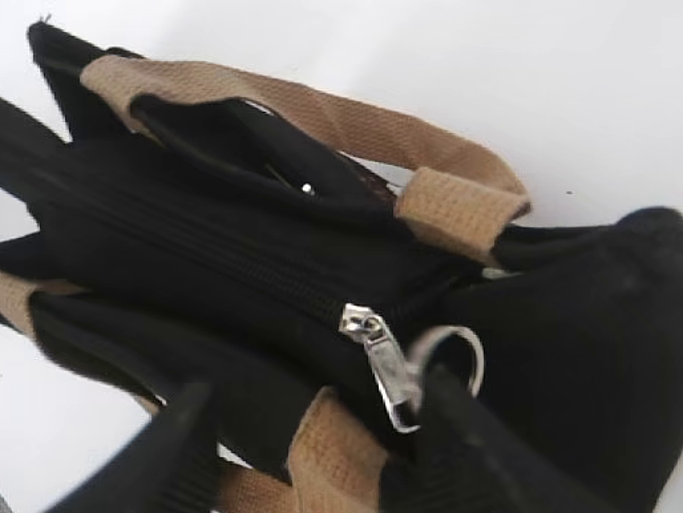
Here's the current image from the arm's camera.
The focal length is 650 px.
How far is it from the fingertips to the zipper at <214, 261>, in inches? My estimate: 3.0 inches.
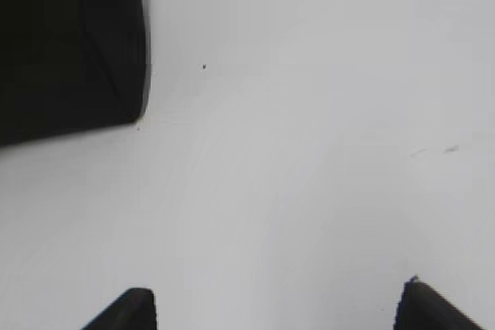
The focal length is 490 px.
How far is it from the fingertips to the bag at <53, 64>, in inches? My estimate: 11.7 inches.
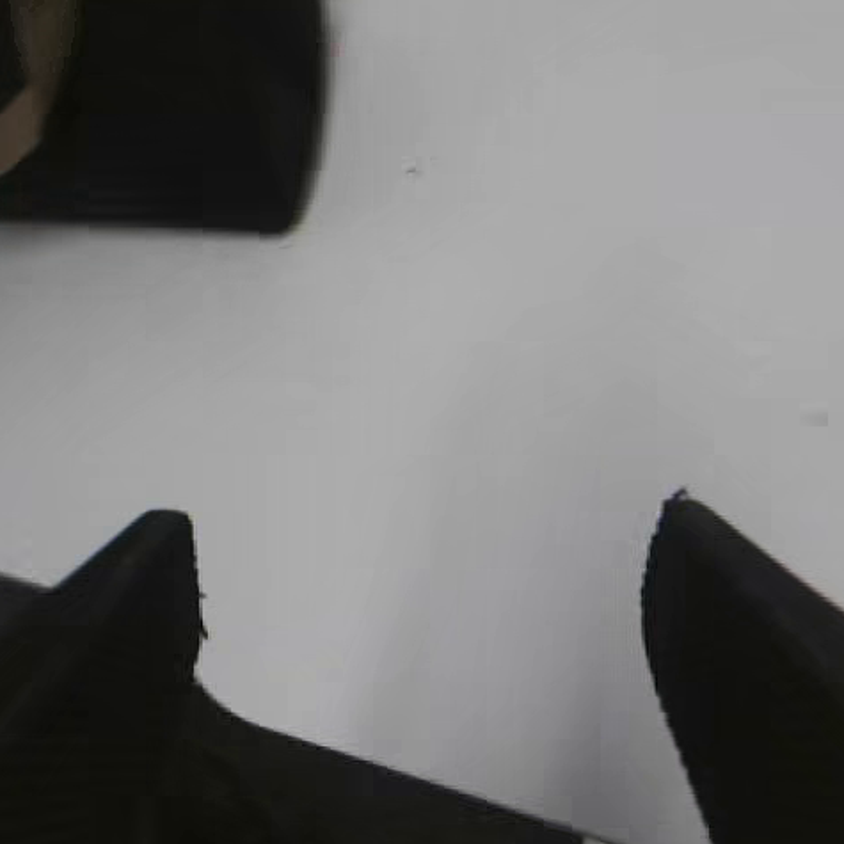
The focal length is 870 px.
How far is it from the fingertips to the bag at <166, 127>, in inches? My estimate: 11.2 inches.
